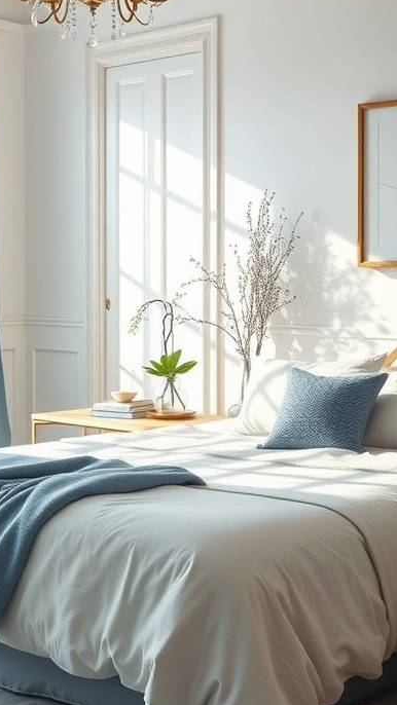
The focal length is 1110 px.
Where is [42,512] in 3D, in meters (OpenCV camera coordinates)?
(-0.44, 0.45, 3.11)

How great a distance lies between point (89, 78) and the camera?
6235 mm

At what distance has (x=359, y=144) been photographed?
498 cm

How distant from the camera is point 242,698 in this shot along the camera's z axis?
8.40 ft

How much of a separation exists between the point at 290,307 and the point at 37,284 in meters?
1.93

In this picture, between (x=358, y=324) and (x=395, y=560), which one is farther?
(x=358, y=324)

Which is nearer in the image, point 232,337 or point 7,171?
point 232,337

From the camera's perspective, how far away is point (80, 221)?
6.36m

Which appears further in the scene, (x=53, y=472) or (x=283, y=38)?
(x=283, y=38)

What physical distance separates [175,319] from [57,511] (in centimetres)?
280

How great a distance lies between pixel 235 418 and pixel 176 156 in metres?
1.61

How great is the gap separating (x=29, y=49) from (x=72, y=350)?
182 centimetres

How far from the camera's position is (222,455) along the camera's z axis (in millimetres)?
4033

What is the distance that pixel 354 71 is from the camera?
5.03 meters

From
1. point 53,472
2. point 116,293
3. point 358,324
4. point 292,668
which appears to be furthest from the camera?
point 116,293

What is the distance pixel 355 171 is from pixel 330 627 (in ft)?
8.97

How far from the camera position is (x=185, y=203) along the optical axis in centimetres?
581

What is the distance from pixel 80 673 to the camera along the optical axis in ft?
9.60

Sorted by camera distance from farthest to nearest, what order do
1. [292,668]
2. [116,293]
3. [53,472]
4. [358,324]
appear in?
[116,293] → [358,324] → [53,472] → [292,668]

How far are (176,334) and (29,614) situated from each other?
292 cm

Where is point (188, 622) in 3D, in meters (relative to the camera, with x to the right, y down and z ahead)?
(-0.02, 0.64, 2.65)

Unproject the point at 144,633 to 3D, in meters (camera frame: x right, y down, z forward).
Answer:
(-0.13, 0.69, 2.74)

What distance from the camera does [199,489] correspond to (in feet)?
11.0
